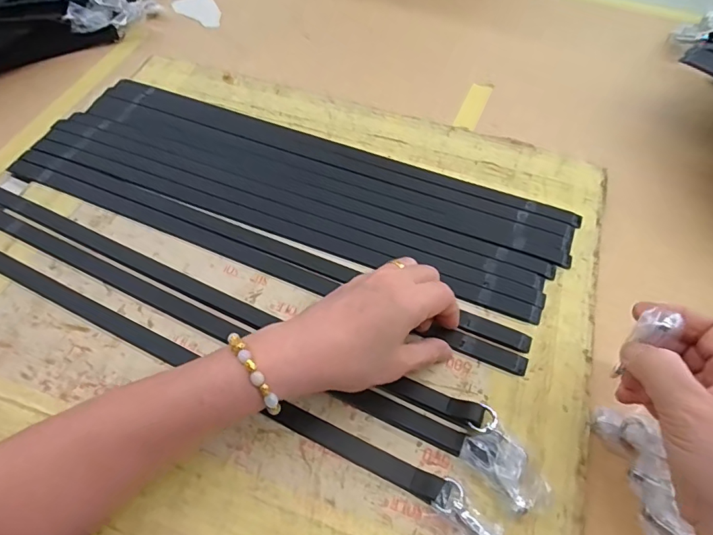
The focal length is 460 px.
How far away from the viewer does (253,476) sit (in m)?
0.313

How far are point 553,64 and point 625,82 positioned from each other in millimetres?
88

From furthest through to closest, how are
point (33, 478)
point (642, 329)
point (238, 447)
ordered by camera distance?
1. point (238, 447)
2. point (642, 329)
3. point (33, 478)

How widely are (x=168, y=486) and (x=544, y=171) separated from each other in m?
0.429

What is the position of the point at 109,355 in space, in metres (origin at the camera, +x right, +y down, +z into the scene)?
(-0.190, 0.068, 0.355)

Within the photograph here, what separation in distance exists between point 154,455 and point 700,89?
2.155 feet

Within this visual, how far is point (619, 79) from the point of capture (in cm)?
56.1

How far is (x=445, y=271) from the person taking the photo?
39.8 centimetres

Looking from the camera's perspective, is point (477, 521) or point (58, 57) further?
point (58, 57)

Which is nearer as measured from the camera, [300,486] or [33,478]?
[33,478]

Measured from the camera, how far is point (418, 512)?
0.302 metres

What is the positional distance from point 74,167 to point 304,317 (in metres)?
0.313

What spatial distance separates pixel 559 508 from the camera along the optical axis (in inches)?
12.00

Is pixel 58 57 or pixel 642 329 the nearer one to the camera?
pixel 642 329

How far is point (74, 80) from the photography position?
0.532 metres

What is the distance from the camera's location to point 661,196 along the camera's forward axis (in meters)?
0.466

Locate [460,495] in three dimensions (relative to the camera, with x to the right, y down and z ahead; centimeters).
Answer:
(6.8, 15.0, 30.3)

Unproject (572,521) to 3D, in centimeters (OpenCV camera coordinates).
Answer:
(14.2, 16.7, 30.2)

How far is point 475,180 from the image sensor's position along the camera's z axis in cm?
45.8

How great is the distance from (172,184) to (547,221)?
35.9cm

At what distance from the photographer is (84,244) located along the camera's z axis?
41.3 centimetres

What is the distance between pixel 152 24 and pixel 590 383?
62.7cm

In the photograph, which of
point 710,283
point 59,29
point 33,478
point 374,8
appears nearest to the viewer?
point 33,478
